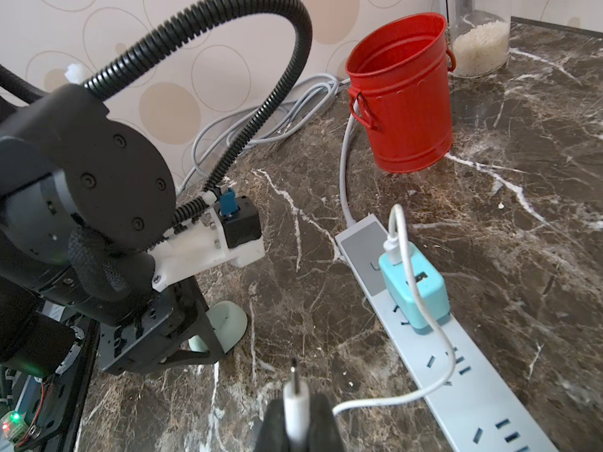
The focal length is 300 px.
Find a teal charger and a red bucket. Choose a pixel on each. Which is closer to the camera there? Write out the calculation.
Teal charger: pixel (430, 280), depth ~ 17.7 cm
Red bucket: pixel (397, 66), depth ~ 26.5 cm
Compare the depths: 17.7 < 26.5
Closer: teal charger
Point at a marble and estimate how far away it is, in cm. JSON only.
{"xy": [572, 211], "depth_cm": 24.3}
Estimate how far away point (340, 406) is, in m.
0.230
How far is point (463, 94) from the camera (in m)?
0.384
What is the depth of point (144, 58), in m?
0.127
